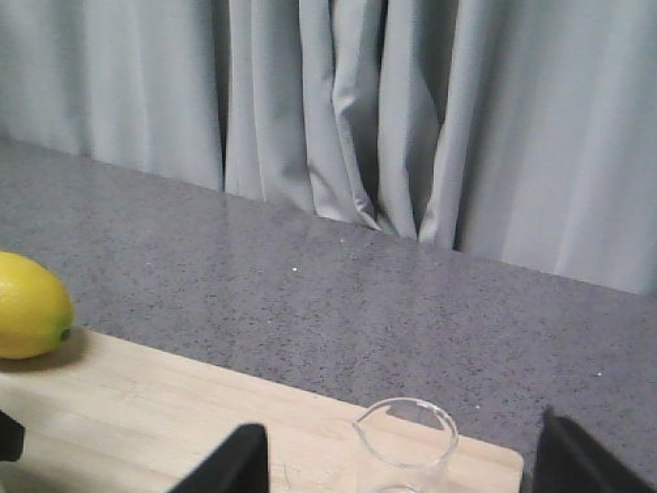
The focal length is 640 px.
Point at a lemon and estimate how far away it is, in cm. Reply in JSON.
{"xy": [30, 305], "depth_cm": 38.8}
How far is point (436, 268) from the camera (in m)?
0.65
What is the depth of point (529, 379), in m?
0.50
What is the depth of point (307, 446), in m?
0.38
